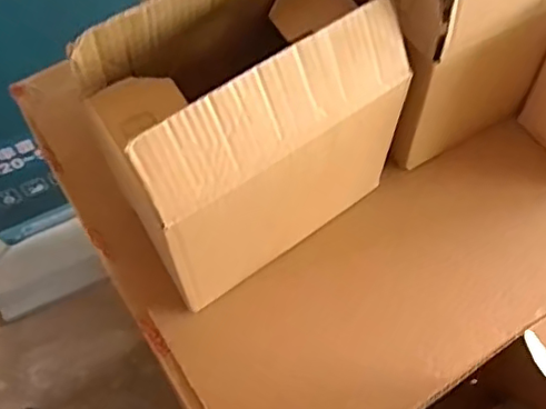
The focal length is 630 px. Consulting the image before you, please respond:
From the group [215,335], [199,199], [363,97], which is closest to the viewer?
[199,199]

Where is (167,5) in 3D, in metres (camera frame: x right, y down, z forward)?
(-0.071, -0.134, 0.458)

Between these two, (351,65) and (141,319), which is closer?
(351,65)

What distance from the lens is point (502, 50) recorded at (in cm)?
54.0

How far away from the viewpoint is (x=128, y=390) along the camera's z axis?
51.36 inches

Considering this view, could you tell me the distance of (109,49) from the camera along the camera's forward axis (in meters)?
0.457

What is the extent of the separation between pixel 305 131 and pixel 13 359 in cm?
110.3

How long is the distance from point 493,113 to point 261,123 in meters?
0.304

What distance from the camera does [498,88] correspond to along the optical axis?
1.962 ft

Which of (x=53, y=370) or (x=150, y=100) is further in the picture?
(x=53, y=370)

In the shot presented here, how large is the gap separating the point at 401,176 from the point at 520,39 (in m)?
0.157

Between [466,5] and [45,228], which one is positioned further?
[45,228]

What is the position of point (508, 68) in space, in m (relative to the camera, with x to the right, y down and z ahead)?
(0.210, -0.119, 0.572)

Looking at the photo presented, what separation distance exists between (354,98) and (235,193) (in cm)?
11.4

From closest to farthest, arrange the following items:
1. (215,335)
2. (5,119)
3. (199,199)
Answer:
(199,199) → (215,335) → (5,119)

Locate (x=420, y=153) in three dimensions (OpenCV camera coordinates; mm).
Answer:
(146, -48, 624)

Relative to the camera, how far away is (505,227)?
0.599 m

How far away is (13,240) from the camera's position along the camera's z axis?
1.376m

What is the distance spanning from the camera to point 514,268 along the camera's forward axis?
1.897 feet

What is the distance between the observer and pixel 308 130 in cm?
46.5

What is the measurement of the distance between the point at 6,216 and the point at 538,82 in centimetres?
106.1

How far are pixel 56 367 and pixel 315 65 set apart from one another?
3.593ft

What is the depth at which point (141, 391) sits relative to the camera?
4.279 feet
